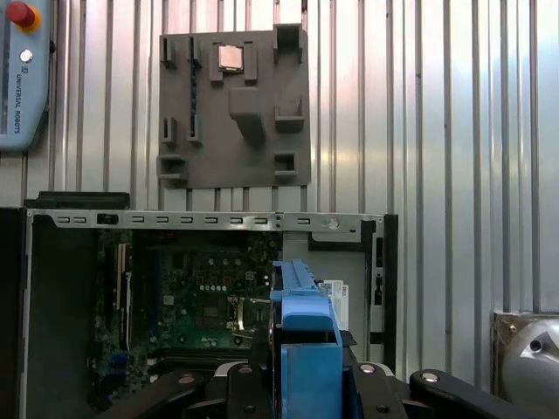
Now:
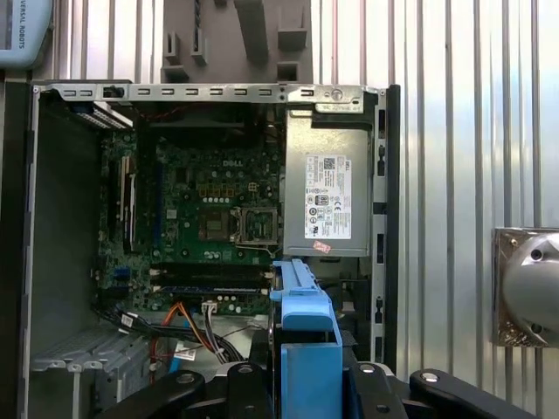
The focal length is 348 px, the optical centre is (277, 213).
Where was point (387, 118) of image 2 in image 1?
[385, 245]
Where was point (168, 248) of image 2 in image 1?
[165, 334]
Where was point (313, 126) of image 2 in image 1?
[310, 248]
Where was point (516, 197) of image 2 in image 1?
[515, 280]
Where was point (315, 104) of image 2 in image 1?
[312, 232]
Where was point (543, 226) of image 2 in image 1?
[543, 310]
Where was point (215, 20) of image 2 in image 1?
[211, 100]
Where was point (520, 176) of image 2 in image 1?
[519, 259]
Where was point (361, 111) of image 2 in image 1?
[358, 240]
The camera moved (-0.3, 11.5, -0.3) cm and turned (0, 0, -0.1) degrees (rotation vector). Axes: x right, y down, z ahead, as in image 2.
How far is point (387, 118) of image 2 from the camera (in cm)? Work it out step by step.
In image 1: (385, 245)
Lens distortion: small
Without the rotation = (385, 245) rotated by (0, 0, 0.1) degrees = (385, 245)
Disparity in y = 245 - 118 = 127 px
Pixels from centre = 245 - 213 = 32 px
Depth = (focal length · move down - pixels from centre · move ahead) / disparity = (348 · 11.5 - 32 · (-0.3)) / 127 = (4002 - (-9.6)) / 127 = 4011.6 / 127 = 31.6 cm
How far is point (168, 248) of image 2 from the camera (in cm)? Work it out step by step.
In image 1: (165, 334)
Lens distortion: small
Without the rotation = (165, 334) rotated by (0, 0, 0.1) degrees = (165, 334)
Disparity in y = 334 - 248 = 86 px
Pixels from centre = 334 - 213 = 121 px
Depth = (focal length · move down - pixels from centre · move ahead) / disparity = (348 · 11.5 - 121 · (-0.3)) / 86 = (4002 - (-36.3)) / 86 = 4038.3 / 86 = 47.0 cm
